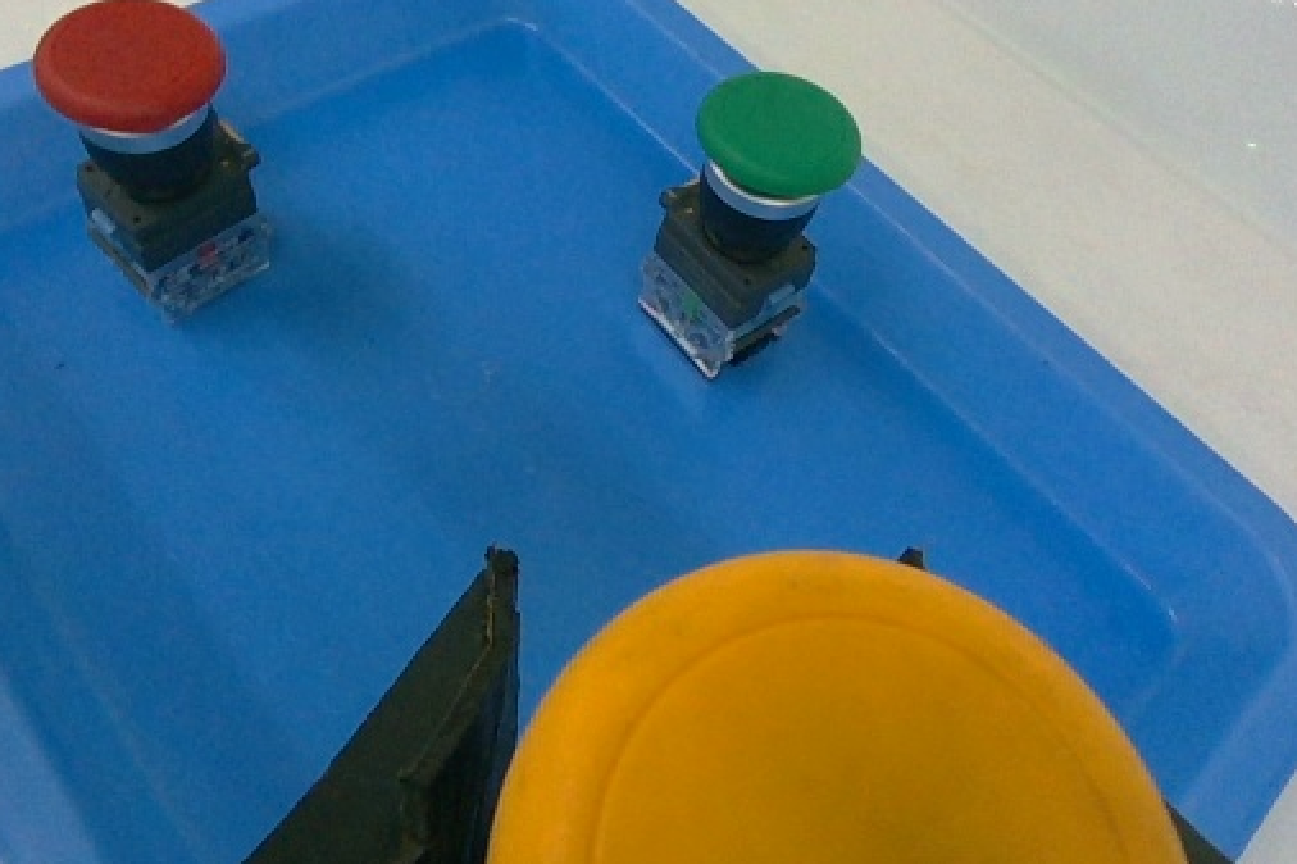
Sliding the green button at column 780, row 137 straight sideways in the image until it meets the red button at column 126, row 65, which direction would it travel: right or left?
left
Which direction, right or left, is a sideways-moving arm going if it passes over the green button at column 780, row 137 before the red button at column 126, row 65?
left
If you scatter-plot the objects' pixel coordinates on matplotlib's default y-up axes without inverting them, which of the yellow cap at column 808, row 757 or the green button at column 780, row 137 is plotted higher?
the yellow cap
